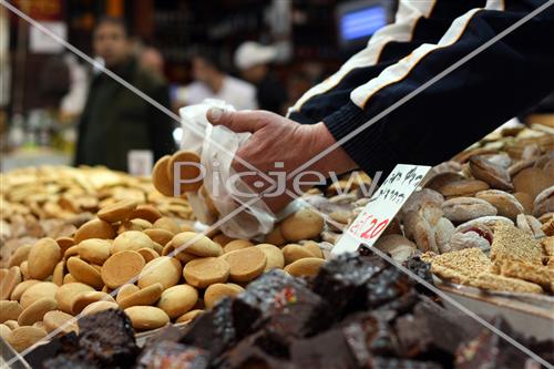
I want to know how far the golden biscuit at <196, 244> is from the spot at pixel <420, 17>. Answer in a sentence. A straight line from the golden biscuit at <196, 244> to the spot at pixel <420, 17> would be 0.64 m long.
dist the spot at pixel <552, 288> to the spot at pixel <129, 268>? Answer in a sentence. The vector from the spot at pixel <552, 288> to the spot at pixel <129, 268> has a length of 0.56 m.
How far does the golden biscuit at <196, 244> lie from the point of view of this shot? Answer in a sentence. The depth at the golden biscuit at <196, 244> is 1.47 m.
